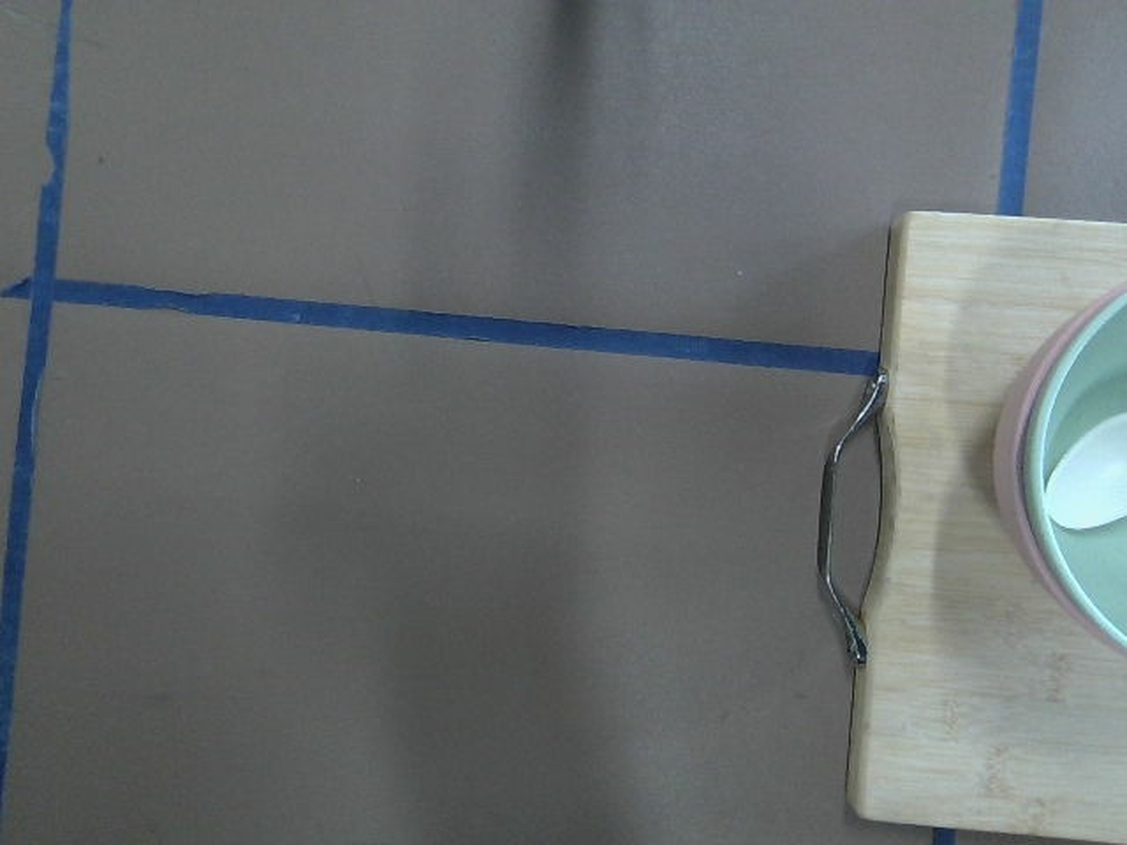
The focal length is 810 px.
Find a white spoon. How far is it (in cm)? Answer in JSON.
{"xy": [1085, 492], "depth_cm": 28.5}
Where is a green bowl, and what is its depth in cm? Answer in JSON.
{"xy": [1085, 386], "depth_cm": 28.6}
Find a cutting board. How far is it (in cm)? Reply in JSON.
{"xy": [992, 703], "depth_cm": 31.6}
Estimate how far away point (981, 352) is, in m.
0.316
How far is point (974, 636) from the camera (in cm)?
31.6
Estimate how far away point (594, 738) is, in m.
0.341
